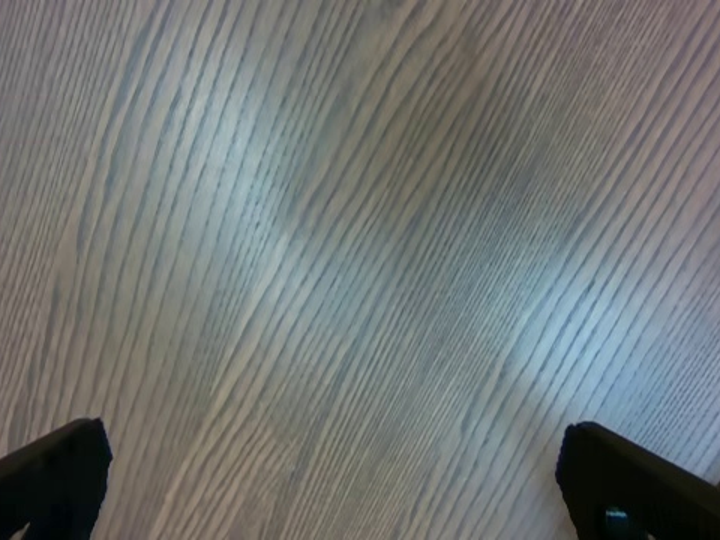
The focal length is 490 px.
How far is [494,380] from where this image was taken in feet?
1.10

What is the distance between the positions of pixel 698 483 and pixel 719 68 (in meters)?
0.32

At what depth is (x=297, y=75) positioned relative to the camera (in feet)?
0.92

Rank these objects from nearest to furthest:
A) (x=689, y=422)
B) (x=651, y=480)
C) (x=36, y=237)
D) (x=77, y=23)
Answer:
1. (x=651, y=480)
2. (x=77, y=23)
3. (x=36, y=237)
4. (x=689, y=422)

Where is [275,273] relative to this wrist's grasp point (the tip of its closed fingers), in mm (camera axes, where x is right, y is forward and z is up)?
(-49, 215, 32)

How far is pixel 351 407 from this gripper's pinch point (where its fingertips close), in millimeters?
248

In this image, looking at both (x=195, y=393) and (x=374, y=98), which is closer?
(x=374, y=98)

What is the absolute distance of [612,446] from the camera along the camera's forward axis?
81 mm

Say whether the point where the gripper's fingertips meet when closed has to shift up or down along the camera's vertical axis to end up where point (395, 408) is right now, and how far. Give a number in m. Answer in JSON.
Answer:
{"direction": "down", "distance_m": 0.061}

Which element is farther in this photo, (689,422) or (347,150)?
(689,422)

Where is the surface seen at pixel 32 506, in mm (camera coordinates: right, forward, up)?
(-49, 70, -36)

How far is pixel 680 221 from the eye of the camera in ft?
1.03

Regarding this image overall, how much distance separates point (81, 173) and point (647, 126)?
13.53 inches

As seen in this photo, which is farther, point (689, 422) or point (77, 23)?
point (689, 422)

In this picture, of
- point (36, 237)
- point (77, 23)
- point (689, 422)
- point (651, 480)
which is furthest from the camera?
point (689, 422)

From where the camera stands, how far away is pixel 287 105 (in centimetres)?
28.5

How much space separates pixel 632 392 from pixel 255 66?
0.33 metres

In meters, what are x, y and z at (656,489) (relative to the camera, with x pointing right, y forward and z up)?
(0.042, 0.071, -0.031)

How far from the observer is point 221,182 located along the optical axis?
0.29 m

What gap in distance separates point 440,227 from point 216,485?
0.793ft

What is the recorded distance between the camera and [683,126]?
0.30m

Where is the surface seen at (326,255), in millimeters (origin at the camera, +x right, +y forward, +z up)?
(-22, 308, 9)

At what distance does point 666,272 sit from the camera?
0.32 m

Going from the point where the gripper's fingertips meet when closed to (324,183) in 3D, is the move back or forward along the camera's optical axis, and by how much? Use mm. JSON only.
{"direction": "forward", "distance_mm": 202}

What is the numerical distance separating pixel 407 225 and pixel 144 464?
0.25 meters

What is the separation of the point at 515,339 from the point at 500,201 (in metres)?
0.09

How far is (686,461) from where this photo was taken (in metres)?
0.36
